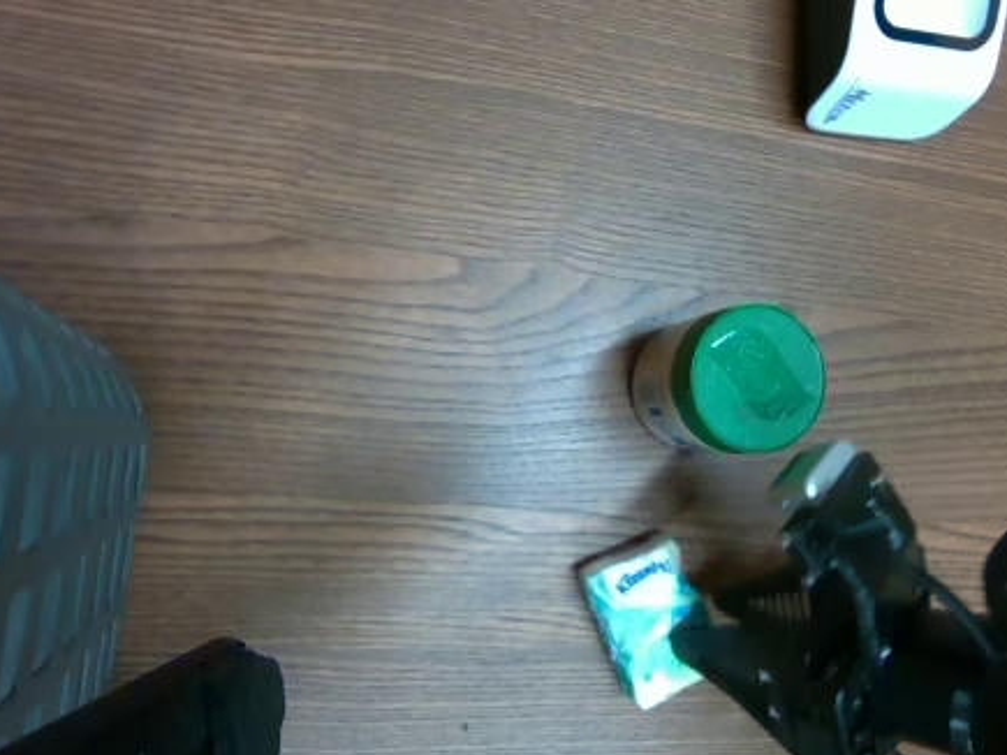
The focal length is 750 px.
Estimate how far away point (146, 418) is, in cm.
33.6
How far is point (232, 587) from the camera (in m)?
0.346
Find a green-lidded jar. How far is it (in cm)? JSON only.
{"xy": [732, 369], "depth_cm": 32.1}
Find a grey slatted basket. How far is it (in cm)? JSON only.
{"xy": [10, 427], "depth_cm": 17.4}
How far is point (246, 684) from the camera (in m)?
0.094
